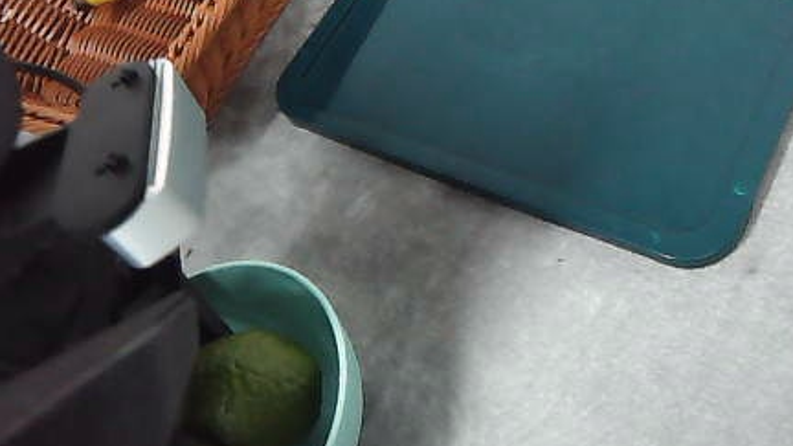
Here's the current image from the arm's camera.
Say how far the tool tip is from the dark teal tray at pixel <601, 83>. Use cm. 29 centimeters
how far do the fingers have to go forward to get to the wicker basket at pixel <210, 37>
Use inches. 12 inches
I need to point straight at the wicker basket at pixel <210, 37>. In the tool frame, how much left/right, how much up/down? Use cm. 15 centimeters to the left, 4 centimeters down
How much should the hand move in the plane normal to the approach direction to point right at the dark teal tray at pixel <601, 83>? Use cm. 5 centimeters to the right, 6 centimeters down
